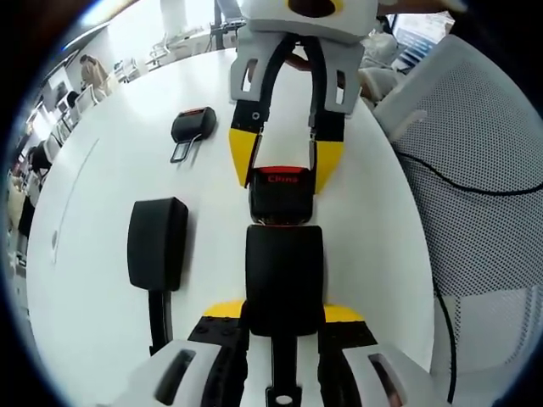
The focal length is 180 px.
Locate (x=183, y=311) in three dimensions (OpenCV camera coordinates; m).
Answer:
(-0.077, 0.076, 0.115)

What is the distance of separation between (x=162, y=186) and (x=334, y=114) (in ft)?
0.578

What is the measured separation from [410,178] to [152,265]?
0.986ft

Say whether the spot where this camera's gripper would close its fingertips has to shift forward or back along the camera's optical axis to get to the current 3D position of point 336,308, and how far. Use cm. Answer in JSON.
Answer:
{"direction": "back", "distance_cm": 2.4}

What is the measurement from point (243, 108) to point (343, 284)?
15.6 centimetres

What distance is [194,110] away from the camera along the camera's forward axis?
17.4 cm

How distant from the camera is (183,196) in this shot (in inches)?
6.13

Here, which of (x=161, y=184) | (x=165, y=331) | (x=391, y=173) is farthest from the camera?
(x=391, y=173)

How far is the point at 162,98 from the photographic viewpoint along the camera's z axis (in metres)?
0.244

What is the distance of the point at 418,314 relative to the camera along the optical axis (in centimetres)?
11.9

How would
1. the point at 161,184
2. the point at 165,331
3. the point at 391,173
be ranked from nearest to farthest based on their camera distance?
1. the point at 165,331
2. the point at 161,184
3. the point at 391,173

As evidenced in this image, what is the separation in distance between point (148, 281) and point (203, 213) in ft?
0.251

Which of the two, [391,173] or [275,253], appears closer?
[275,253]

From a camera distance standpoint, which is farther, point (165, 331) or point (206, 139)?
point (206, 139)

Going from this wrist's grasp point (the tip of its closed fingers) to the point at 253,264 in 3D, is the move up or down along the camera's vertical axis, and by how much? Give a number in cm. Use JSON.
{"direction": "up", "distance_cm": 2.9}

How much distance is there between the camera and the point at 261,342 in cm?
11.0

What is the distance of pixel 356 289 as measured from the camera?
130 millimetres

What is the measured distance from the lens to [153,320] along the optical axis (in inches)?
3.98

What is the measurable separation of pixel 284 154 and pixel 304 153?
0.021 metres

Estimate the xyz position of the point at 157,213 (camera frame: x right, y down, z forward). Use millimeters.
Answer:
(-94, -2, 116)

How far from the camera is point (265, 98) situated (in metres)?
0.114

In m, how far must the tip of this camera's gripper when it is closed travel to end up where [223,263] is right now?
0.056

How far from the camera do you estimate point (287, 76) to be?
27.0cm

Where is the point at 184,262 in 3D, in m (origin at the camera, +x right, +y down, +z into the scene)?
(-0.079, 0.038, 0.131)

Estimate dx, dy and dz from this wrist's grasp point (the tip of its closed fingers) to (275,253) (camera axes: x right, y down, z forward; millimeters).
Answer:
(-6, -37, -9)
